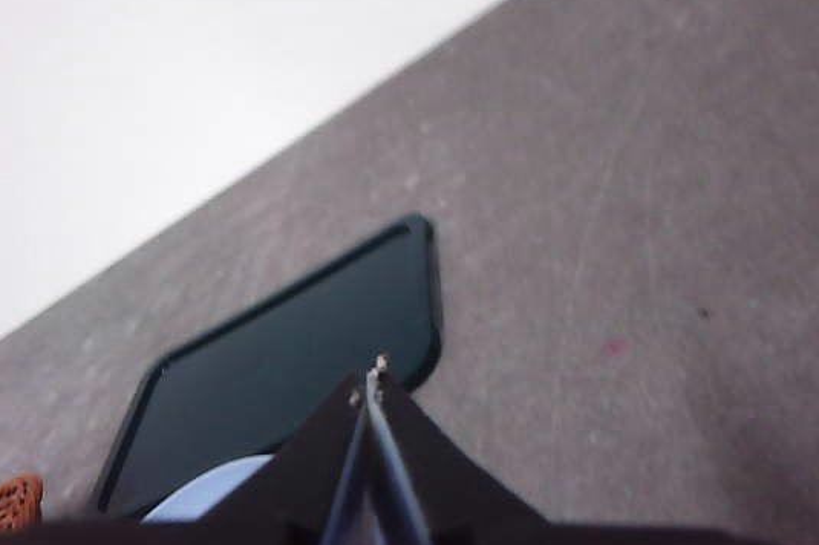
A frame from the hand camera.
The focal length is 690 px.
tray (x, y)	280,368
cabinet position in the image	not in frame
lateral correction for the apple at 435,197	can't see any apple
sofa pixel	sofa not visible
